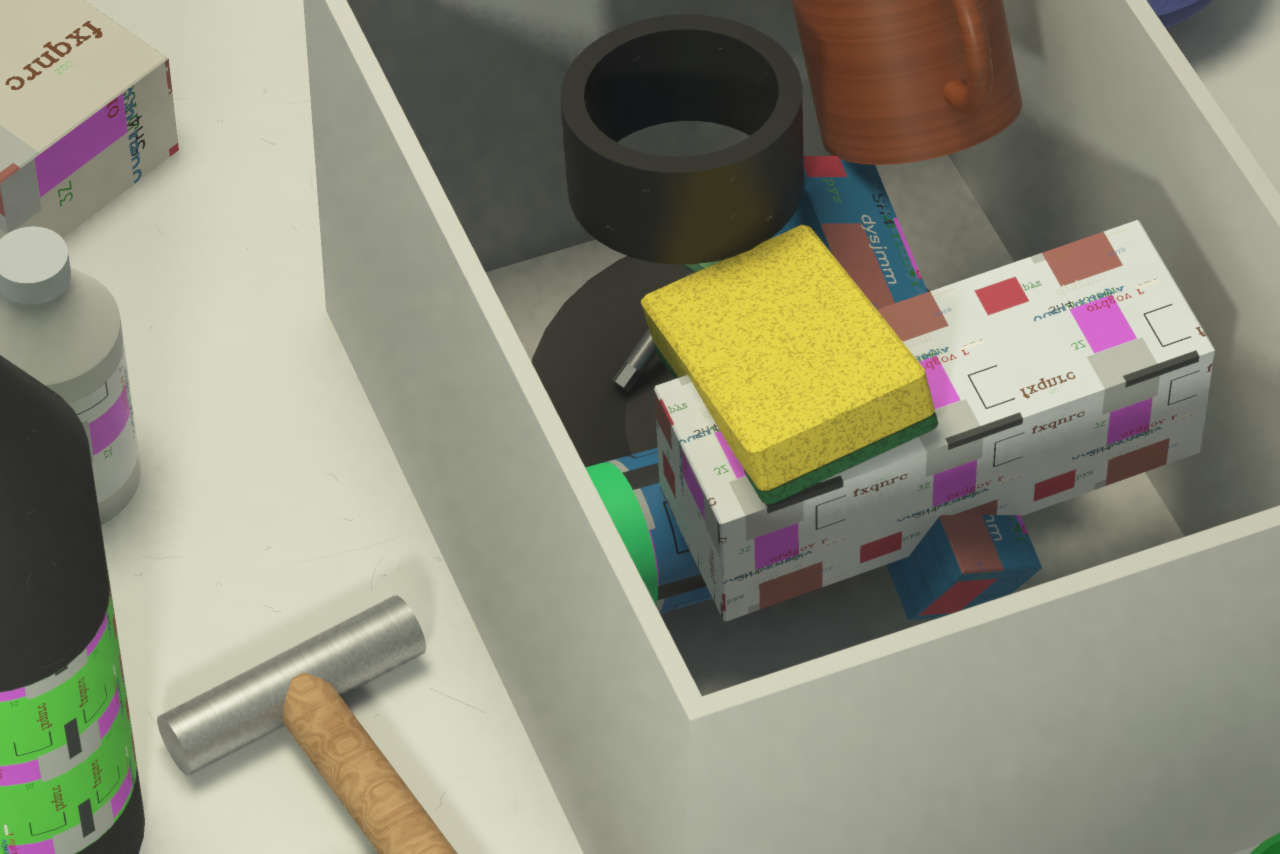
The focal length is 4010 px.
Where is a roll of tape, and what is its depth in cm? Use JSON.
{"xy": [689, 189], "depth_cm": 153.3}
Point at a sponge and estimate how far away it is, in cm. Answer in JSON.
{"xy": [791, 363], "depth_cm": 150.7}
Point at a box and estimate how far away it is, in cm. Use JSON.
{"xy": [1008, 437], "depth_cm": 152.0}
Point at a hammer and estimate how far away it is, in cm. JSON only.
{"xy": [319, 721], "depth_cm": 159.1}
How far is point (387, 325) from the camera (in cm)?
164.2
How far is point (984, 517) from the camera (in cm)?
155.9
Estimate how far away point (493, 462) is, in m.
1.528
